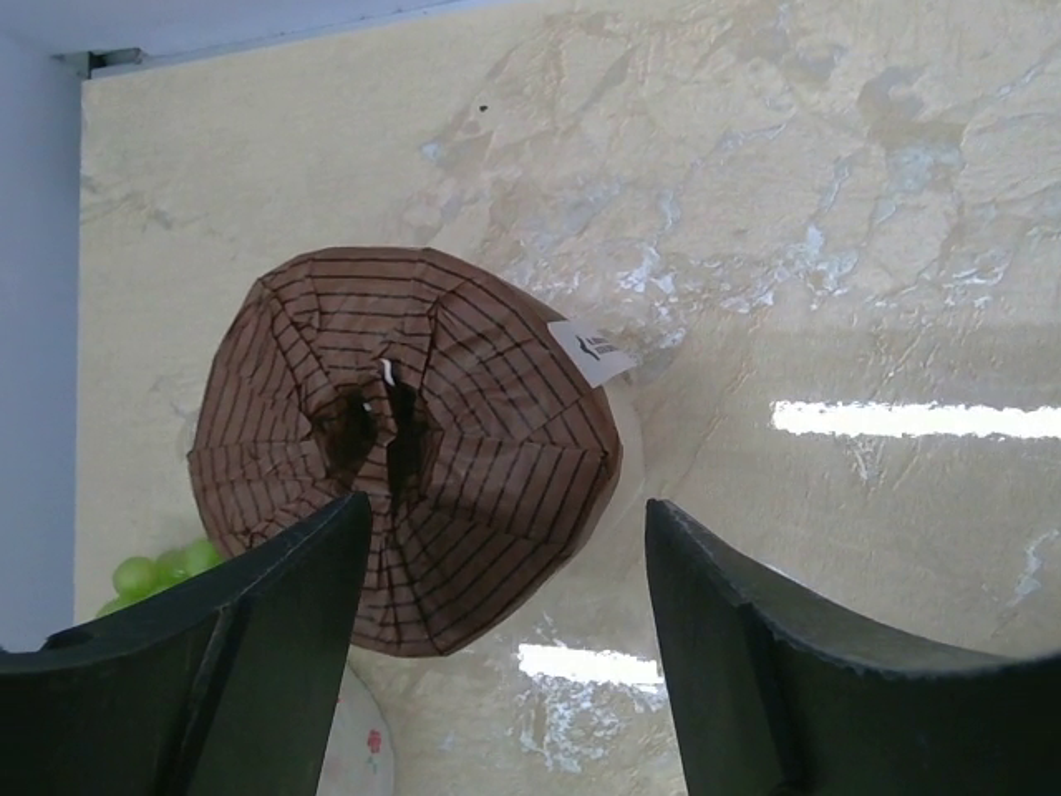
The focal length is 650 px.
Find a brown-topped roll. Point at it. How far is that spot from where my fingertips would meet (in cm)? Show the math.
Where the fingertips would meet: at (505, 510), depth ≈ 14.8 cm
Brown-topped roll: at (392, 373), depth ≈ 16.4 cm
Forward = object depth − fingertip depth = 16.4 − 14.8 = 1.6 cm
Right of the fingertips ≈ -3.0 cm
Down from the fingertips ≈ -3.2 cm
Distance = √(forward² + right² + down²) = √(1.6² + (-3.0)² + (-3.2)²) = 4.7 cm
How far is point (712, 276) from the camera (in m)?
0.249
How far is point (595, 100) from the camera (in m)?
0.263
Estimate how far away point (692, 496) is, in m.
0.251
